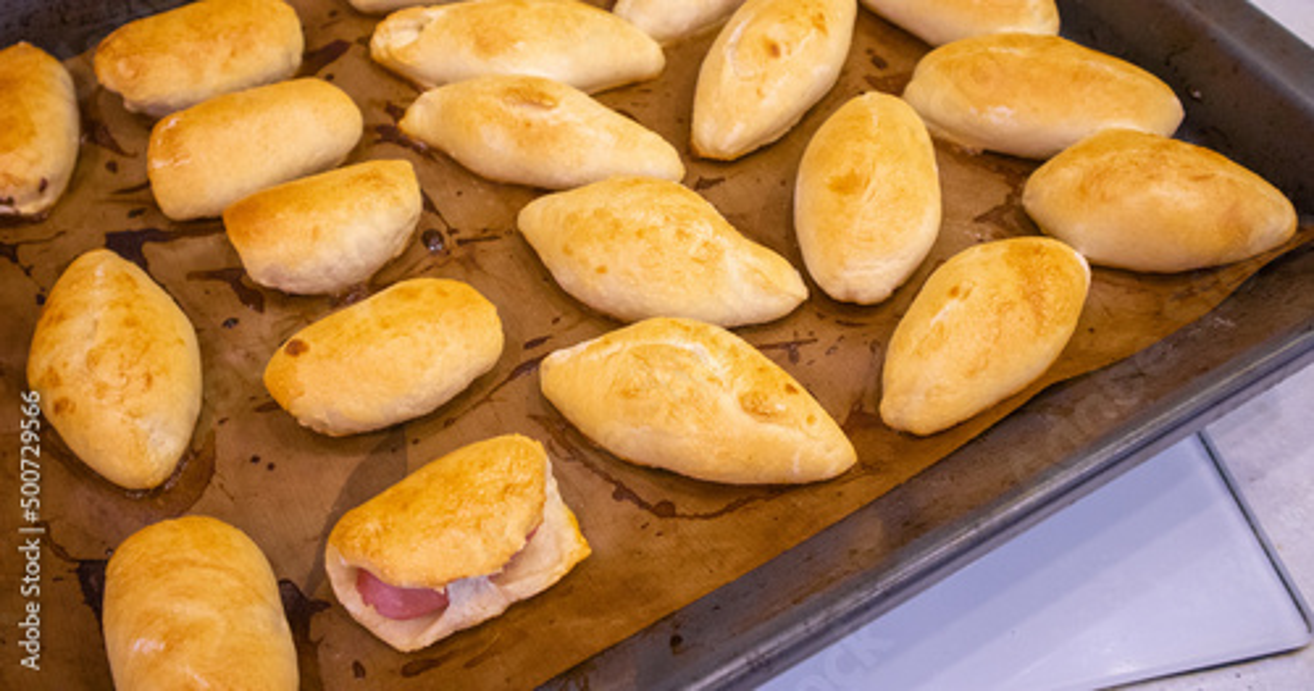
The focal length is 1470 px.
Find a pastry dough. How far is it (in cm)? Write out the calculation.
Position in the image: (695, 405)
Endpoints: (542, 363), (855, 453)
Size in the image = sqrt((855 - 542)^2 + (453 - 363)^2) = 326 px
Physical size: about 11.2 cm
Depth = focal length * physical size / size in the image = 1470 * 11.2 / 326 = 50.5 cm
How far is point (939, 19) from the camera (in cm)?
62.4
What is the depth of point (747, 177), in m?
0.59
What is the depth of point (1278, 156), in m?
0.58
